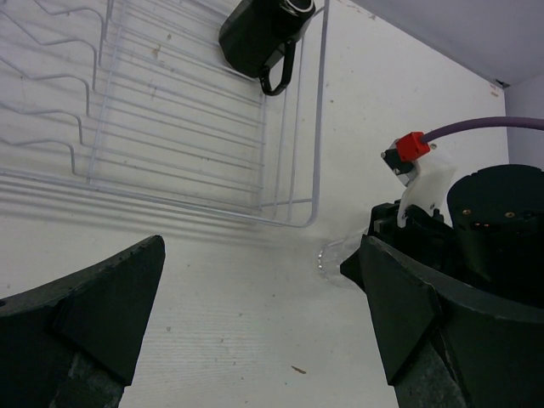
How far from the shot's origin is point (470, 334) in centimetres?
6.3

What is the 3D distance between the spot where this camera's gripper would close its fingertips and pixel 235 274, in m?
0.267

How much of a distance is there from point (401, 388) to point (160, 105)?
384 millimetres

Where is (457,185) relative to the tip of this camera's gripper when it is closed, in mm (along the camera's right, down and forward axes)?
(125, -38, 64)

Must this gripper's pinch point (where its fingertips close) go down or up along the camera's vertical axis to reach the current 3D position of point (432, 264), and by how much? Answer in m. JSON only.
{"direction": "down", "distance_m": 0.021}

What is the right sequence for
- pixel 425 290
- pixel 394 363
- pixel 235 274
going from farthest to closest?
pixel 235 274 → pixel 394 363 → pixel 425 290

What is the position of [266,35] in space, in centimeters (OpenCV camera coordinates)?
(-1.3, -19.5, 37.5)

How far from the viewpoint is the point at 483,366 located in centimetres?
6.0

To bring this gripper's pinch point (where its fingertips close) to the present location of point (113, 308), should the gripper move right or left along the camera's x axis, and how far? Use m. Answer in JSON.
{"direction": "left", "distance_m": 0.045}

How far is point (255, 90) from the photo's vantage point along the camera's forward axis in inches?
18.15

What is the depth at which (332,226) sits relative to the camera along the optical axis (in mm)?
491

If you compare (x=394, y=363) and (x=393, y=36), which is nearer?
(x=394, y=363)

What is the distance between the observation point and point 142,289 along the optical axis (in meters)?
0.130

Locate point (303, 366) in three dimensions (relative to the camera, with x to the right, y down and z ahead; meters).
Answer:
(0.033, 0.209, 0.430)

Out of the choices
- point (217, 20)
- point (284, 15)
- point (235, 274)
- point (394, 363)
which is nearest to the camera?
point (394, 363)

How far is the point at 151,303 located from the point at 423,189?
22.4cm

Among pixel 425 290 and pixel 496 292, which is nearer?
pixel 425 290

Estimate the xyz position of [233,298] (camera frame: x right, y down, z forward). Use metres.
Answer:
(-0.053, 0.111, 0.399)

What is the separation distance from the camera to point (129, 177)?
36.4 cm

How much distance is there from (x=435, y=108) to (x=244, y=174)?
461 mm

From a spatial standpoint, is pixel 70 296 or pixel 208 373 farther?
pixel 208 373

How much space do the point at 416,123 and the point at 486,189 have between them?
474 millimetres

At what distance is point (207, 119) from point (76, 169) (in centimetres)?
16.1

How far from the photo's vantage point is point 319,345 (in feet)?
1.466

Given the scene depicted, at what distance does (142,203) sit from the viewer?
0.366m

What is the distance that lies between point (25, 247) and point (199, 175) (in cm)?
18.8

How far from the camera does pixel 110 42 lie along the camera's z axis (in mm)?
376
